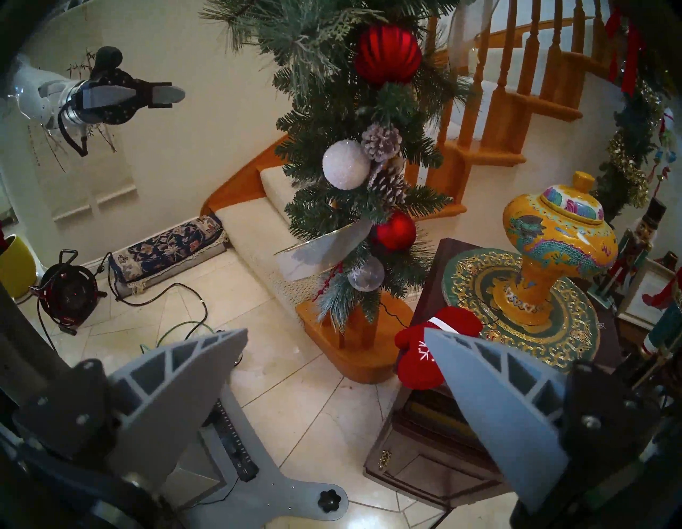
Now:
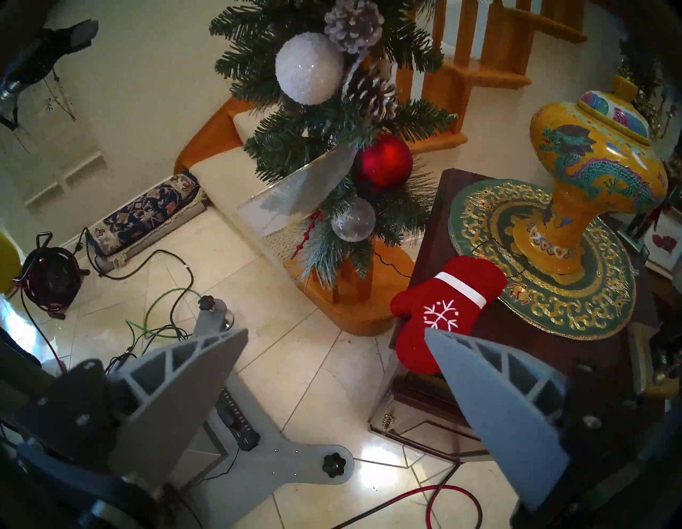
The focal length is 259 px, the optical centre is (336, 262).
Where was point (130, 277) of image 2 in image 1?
[146, 305]
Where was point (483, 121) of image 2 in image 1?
[481, 194]
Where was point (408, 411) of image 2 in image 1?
[404, 442]
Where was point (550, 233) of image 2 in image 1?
[520, 293]
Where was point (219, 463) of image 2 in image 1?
[217, 489]
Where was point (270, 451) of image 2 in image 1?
[267, 484]
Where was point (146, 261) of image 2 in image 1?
[164, 292]
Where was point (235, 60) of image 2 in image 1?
[290, 147]
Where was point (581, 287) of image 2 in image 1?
[547, 335]
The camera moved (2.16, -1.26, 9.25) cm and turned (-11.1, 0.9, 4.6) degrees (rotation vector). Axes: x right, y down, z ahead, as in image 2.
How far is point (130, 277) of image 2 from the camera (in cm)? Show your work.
In image 1: (146, 305)
Lens distortion: too large to triangulate
Depth by eye ~ 117.2 cm
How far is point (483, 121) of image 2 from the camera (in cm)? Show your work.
In image 1: (481, 194)
Lens distortion: too large to triangulate
Depth by eye ~ 73.0 cm
